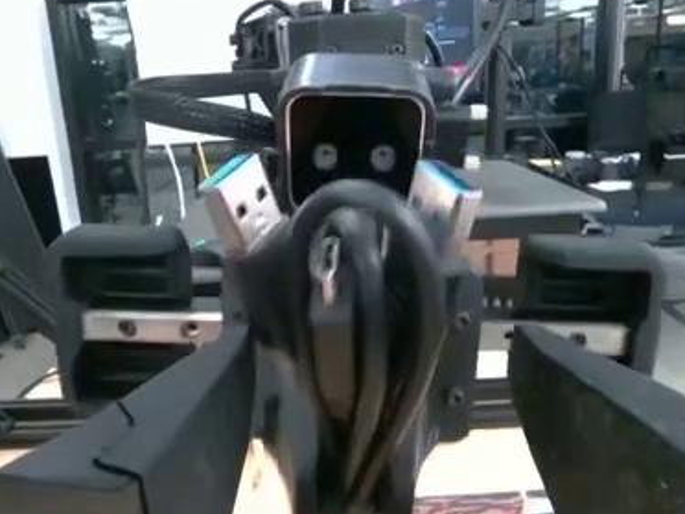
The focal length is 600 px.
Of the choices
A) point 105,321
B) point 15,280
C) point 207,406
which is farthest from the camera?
point 15,280

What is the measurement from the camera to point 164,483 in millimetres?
64

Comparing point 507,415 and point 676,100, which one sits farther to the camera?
point 676,100

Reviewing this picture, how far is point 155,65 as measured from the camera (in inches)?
111.71

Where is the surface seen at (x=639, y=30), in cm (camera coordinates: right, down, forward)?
(169.0, -128.9, 338.2)

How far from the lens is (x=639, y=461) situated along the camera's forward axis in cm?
7.0

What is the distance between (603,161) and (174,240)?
231.8cm

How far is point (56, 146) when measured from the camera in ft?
10.850

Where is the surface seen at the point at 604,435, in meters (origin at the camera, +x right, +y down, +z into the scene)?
(0.033, 0.023, 0.077)

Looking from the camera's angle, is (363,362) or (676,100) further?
(676,100)

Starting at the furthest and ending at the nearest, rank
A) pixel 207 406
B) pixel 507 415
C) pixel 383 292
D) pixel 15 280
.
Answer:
1. pixel 507 415
2. pixel 15 280
3. pixel 383 292
4. pixel 207 406

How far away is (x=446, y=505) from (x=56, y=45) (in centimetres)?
353.0

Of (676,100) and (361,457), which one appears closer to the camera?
(361,457)

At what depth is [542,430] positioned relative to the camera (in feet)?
0.309

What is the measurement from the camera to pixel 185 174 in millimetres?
3120

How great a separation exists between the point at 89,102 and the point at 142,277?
11.969ft

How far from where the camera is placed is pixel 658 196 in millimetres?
2092

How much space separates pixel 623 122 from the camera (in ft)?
7.642

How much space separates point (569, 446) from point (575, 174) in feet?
7.804

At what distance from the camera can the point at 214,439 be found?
3.13 inches

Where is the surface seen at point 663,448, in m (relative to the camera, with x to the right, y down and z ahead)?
(0.035, 0.021, 0.066)

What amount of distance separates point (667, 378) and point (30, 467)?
257.6 cm

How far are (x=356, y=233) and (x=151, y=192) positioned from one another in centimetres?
340.1
